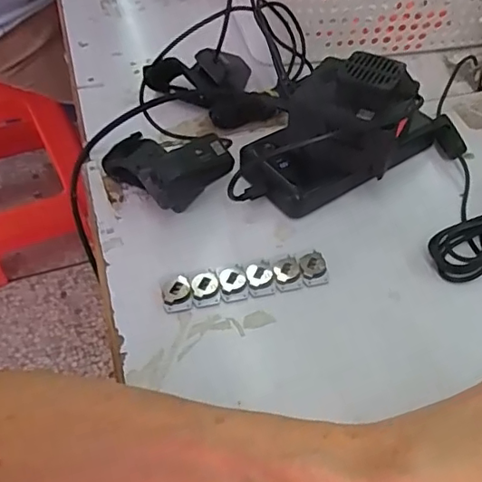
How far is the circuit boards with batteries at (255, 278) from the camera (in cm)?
34.8
